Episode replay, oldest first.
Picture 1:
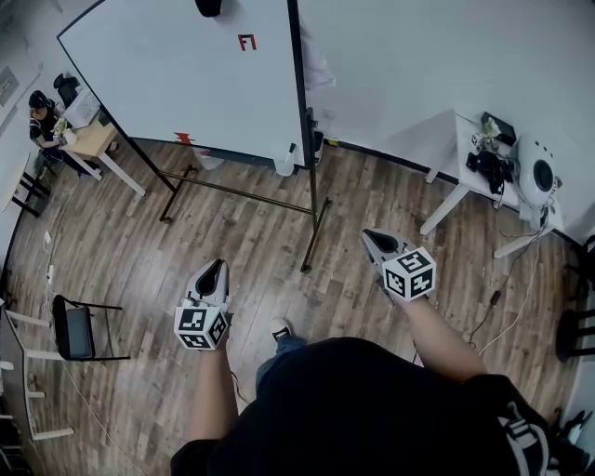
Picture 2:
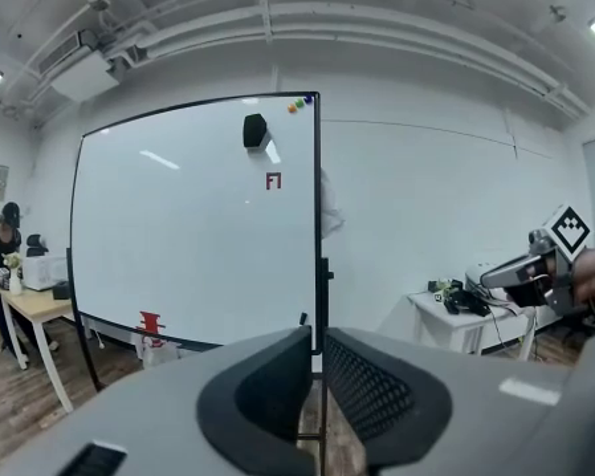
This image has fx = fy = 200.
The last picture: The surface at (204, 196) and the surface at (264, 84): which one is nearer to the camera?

the surface at (204, 196)

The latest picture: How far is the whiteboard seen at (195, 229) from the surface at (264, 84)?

1.61 m

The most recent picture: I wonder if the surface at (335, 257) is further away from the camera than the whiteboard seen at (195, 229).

yes

